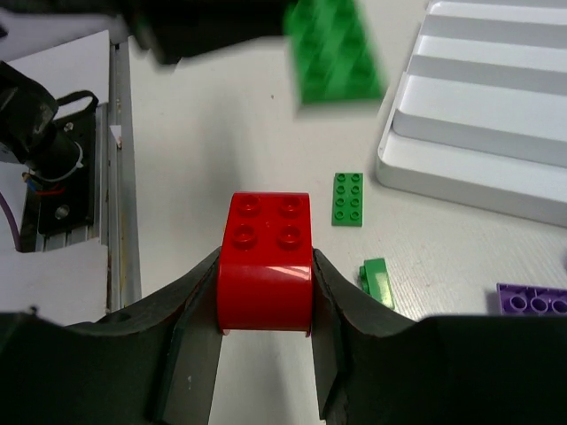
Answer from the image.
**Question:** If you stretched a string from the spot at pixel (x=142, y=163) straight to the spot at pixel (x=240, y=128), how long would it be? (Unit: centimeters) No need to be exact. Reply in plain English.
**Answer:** In the real scene, the spot at pixel (x=142, y=163) and the spot at pixel (x=240, y=128) are separated by 14 centimeters, point to point.

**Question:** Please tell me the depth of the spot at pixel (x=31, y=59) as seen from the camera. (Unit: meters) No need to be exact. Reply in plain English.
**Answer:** The z-distance from the camera to the spot at pixel (x=31, y=59) is 0.62 meters.

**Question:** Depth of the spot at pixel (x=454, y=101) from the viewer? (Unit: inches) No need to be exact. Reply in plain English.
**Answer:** Along the camera's viewing axis, the spot at pixel (x=454, y=101) is 17 inches out.

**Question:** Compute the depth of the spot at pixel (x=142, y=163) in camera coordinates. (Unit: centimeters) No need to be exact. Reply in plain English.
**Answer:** Seen from the camera, the spot at pixel (x=142, y=163) lies at a depth of 47 centimeters.

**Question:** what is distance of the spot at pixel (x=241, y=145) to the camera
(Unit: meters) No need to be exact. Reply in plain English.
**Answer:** Measured from the camera, the spot at pixel (x=241, y=145) is 0.46 meters away.

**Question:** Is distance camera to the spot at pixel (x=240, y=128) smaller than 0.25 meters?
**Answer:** no

